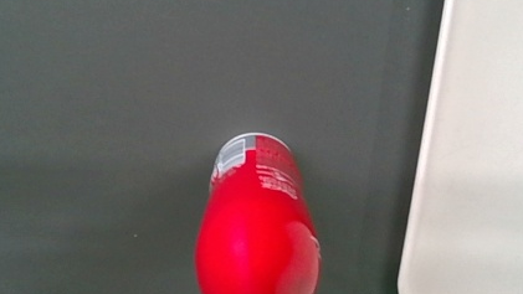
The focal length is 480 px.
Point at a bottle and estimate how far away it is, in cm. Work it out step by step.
Position in the image: (257, 248)
Edge pixels: (199, 285), (316, 285)
Size in pixels = 316 − 199 = 117 px
Actual size ≈ 4.3 cm
Distance from the camera = focal length × actual size / size in pixels = 480 × 4.3 / 117 = 17.6 cm
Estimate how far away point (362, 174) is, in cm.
29.9
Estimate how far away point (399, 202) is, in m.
0.303
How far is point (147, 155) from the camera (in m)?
0.296
